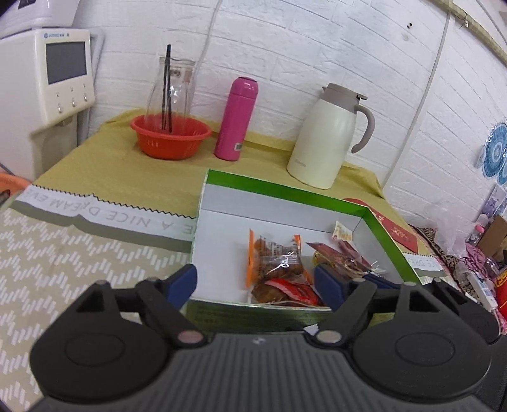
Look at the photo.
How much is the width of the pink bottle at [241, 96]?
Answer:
6.1 cm
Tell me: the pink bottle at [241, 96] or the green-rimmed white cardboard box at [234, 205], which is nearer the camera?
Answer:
The green-rimmed white cardboard box
